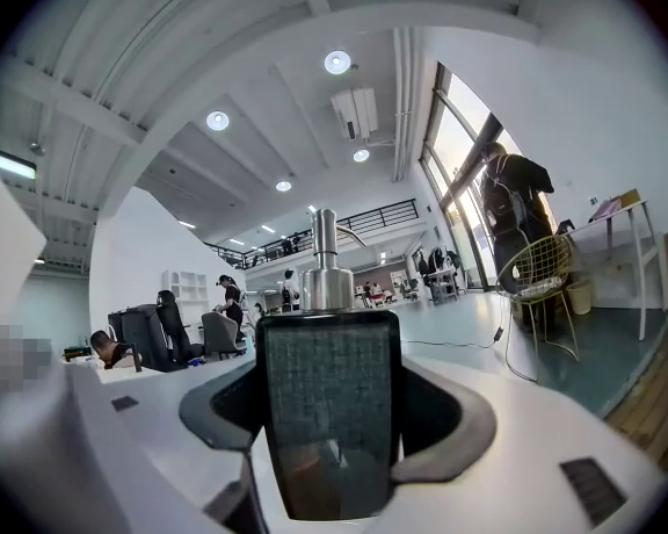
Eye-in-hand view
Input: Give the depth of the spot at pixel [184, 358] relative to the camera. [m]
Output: 1.455 m
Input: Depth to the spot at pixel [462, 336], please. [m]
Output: 1.550 m
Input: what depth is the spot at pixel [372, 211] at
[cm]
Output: 631.8 cm
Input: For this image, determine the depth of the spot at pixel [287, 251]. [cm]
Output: 711.6 cm
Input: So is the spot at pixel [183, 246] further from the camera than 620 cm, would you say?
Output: No
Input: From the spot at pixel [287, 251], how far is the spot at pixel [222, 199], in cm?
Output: 360.9 cm
